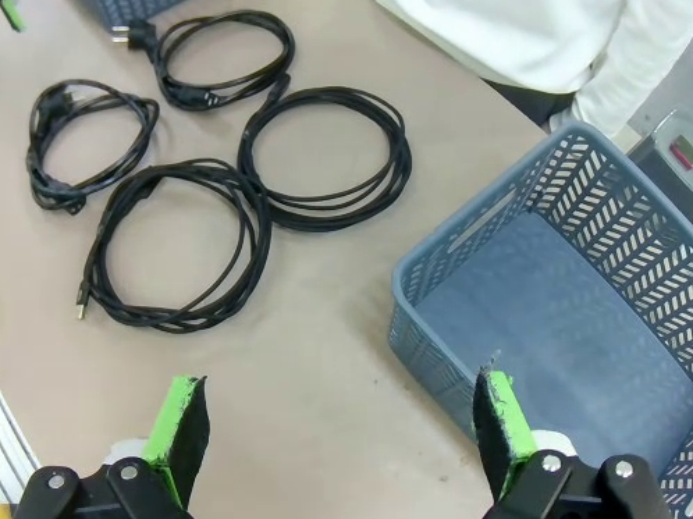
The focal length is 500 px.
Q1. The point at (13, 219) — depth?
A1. Estimated at 443 millimeters.

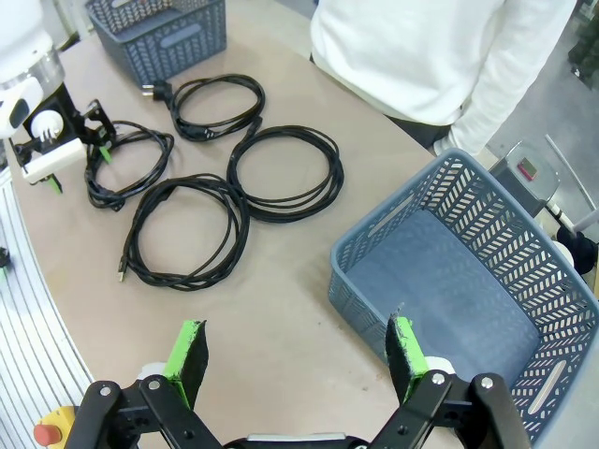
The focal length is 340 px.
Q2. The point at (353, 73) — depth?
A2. Estimated at 540 millimeters.

